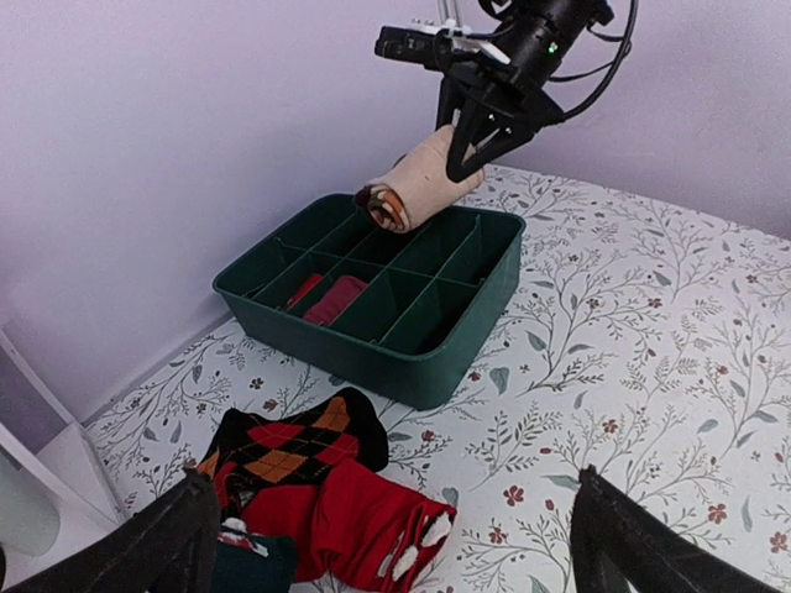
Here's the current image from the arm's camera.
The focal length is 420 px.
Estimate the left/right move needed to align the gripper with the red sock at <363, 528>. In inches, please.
I'd say 0.8 inches to the left.
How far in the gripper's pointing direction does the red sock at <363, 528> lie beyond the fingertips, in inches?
Estimated 4.5 inches.
